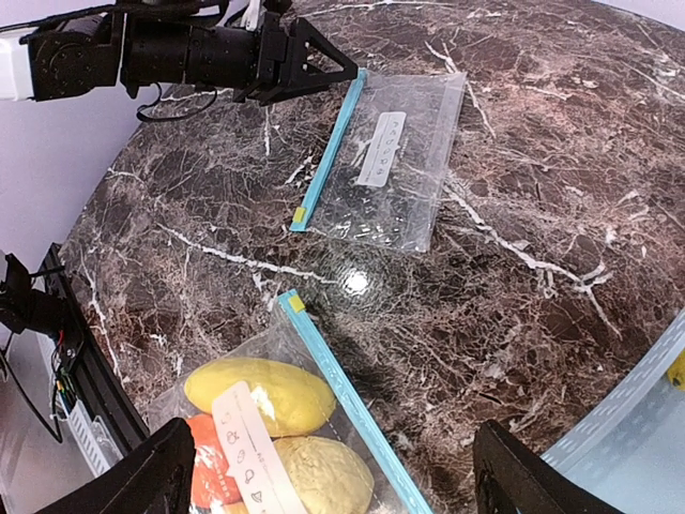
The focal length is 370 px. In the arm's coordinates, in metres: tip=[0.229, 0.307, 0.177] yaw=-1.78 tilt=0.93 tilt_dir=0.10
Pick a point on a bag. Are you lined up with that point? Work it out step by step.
Bag: pixel (375, 192)
Where the gripper would land if lowered straight down: (425, 422)
Offset right in the image ≈ -0.027 m
Offset up in the image ≈ 0.194 m
Image right, in the arm's axes = (cos(yaw), sin(yaw)) = (cos(-1.78), sin(-1.78)) = (-0.208, -0.978)
Image up, in the arm's axes = (-sin(yaw), cos(yaw)) = (0.978, -0.208)
Move = offset right · image right + offset up · image up = -0.027 · (-0.208, -0.978) + 0.194 · (0.978, -0.208) = (0.195, -0.014) m
Target = tip + move = (0.229, 0.307) + (0.195, -0.014) = (0.424, 0.293) m
Length of the move = √(0.195² + (-0.014)²) = 0.196 m
Lined up (within 0.02 m)? 0.196 ≥ 0.02, so no
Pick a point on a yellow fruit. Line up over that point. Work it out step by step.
Yellow fruit: pixel (295, 402)
Where the gripper would land if lowered straight down: (425, 422)
Offset right in the image ≈ -0.076 m
Offset up in the image ≈ 0.017 m
Image right, in the arm's axes = (cos(yaw), sin(yaw)) = (cos(-1.78), sin(-1.78)) = (-0.208, -0.978)
Image up, in the arm's axes = (-sin(yaw), cos(yaw)) = (0.978, -0.208)
Move = offset right · image right + offset up · image up = -0.076 · (-0.208, -0.978) + 0.017 · (0.978, -0.208) = (0.032, 0.071) m
Target = tip + move = (0.229, 0.307) + (0.032, 0.071) = (0.261, 0.378) m
Length of the move = √(0.032² + 0.071²) = 0.078 m
Already lined up (within 0.02 m)? 0.078 ≥ 0.02, so no
